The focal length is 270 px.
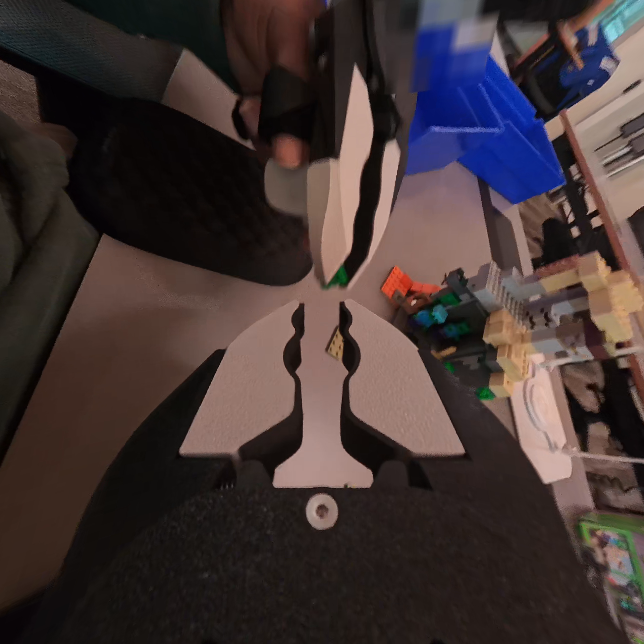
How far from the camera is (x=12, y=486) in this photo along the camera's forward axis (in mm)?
132

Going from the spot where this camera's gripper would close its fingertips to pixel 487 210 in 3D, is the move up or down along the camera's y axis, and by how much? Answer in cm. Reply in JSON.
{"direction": "up", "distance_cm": 23.5}

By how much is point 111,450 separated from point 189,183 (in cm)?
18.7

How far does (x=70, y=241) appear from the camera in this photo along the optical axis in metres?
0.162

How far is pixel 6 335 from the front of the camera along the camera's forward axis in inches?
5.08

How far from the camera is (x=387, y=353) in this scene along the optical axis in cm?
9.3

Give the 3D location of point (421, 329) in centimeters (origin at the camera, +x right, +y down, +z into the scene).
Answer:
(12.2, 1.0, 32.9)

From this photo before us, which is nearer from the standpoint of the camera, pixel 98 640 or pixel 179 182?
pixel 98 640

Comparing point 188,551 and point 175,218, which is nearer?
point 188,551

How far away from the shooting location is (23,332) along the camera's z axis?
13.7cm

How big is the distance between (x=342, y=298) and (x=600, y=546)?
0.526 meters

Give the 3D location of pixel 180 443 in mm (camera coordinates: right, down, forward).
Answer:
(-34, 29, 65)

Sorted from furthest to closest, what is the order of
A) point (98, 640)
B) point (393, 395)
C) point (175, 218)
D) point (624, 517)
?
point (624, 517)
point (175, 218)
point (393, 395)
point (98, 640)

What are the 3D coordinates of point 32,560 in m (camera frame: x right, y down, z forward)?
(-0.138, 0.114, 0.129)

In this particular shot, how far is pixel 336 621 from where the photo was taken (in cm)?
3.8

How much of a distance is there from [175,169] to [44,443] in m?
0.191

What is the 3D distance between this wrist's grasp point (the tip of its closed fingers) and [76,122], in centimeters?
33.4

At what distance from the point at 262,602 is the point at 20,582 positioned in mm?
176

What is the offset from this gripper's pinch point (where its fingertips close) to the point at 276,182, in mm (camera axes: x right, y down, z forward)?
(-25, -66, 2)

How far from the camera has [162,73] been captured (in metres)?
0.266

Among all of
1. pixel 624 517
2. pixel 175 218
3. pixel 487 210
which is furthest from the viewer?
pixel 487 210

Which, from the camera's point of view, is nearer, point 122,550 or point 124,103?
point 122,550

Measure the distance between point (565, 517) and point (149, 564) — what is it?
0.596 m

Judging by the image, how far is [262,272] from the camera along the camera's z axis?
22.5 centimetres

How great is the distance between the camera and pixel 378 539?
1.81 inches

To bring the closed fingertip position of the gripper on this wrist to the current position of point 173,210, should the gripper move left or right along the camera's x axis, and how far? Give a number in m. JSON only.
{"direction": "left", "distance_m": 0.106}

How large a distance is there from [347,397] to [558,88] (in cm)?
455.4
